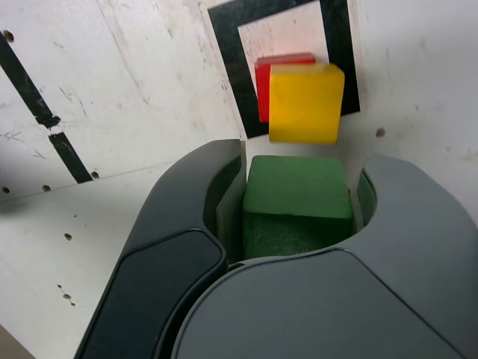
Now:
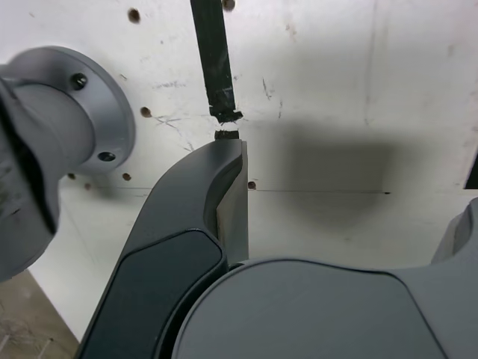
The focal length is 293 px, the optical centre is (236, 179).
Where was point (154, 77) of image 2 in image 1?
out of view
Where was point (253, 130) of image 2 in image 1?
[73, 129]
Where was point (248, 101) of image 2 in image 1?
[58, 106]
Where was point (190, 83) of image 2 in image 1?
[13, 102]
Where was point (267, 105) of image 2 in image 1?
[72, 106]
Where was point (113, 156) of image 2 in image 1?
out of view
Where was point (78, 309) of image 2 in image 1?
[24, 327]
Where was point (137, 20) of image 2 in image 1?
out of view
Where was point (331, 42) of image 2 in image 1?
[89, 47]
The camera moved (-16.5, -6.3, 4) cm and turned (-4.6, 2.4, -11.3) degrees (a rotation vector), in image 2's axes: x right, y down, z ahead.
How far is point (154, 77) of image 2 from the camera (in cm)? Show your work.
In image 1: out of view, so can't triangulate
Depth by eye ≈ 21.5 cm
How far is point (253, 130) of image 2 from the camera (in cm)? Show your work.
In image 1: (73, 129)
Lens distortion: small
Corrected for the turn = (73, 129) rotated by (4.6, -2.4, 11.3) degrees = (69, 69)
Parallax in x = 69 − 253 = -184 px
Pixels from centre = 69 − 236 = -167 px
Depth = (focal length × move right − pixels from centre × move ahead) ÷ parallax = (293 × (-16.5) − (-167) × 4) ÷ (-184) = (-4834.5 − (-668)) ÷ (-184) = -4166.5 ÷ (-184) = 22.6 cm
